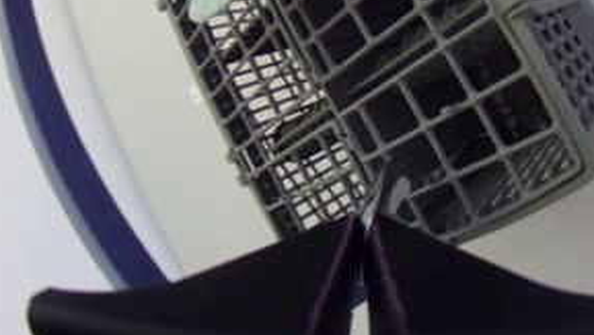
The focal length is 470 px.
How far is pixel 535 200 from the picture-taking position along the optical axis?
0.393 feet

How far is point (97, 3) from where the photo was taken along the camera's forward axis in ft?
1.94

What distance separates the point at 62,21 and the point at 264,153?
2.205ft

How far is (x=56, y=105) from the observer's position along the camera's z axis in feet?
0.33

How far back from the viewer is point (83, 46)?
2.224 feet

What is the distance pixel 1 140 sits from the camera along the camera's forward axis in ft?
1.94

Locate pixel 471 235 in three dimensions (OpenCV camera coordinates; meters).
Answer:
(0.055, 0.023, 0.141)

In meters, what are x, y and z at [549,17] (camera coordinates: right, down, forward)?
(0.084, -0.049, 0.134)

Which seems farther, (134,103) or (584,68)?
(134,103)

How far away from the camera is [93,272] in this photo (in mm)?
613

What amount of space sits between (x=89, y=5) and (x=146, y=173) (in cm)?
26.4

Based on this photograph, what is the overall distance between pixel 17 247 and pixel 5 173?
107 mm

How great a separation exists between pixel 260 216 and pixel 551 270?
27.8 cm

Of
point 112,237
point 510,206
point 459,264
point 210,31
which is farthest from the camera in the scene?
point 210,31

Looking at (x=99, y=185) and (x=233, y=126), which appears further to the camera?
(x=233, y=126)

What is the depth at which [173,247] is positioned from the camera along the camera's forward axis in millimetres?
653

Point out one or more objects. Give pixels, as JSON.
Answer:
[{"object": "thin metal utensil", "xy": [370, 206]}]

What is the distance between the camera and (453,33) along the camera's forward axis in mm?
126
